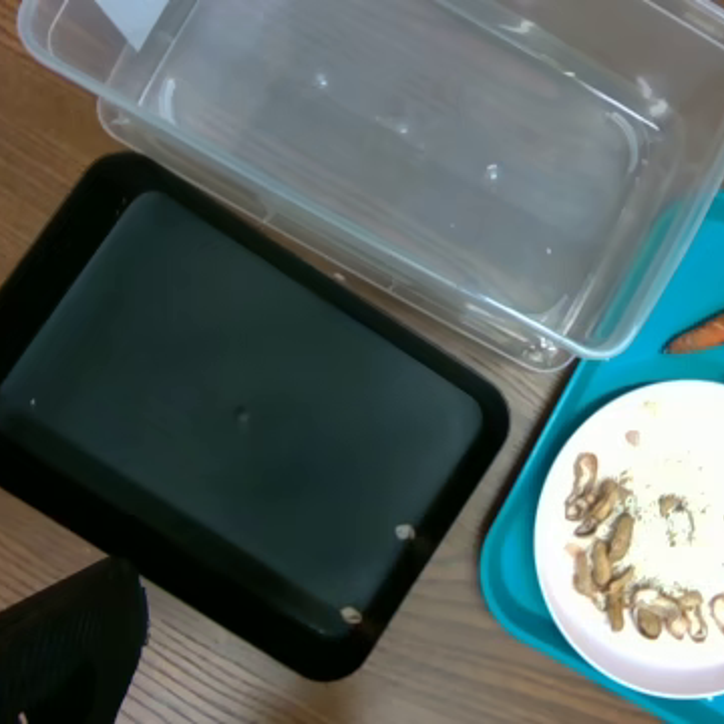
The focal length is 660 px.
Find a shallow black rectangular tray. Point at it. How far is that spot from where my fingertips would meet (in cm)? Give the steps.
Where the fingertips would meet: pixel (451, 594), depth ≈ 9.5 cm
Shallow black rectangular tray: pixel (177, 391), depth ≈ 38.0 cm
Ahead = object depth - fingertip depth = 38.0 - 9.5 = 28.5 cm
Right of the fingertips ≈ -16.3 cm
Down from the fingertips ≈ -1.8 cm
Distance = sqrt(ahead^2 + right^2 + down^2) = sqrt(28.5^2 + (-16.3)^2 + (-1.8)^2) = 32.9 cm
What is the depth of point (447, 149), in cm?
40.2
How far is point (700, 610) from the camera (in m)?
0.395
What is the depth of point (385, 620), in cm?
37.7
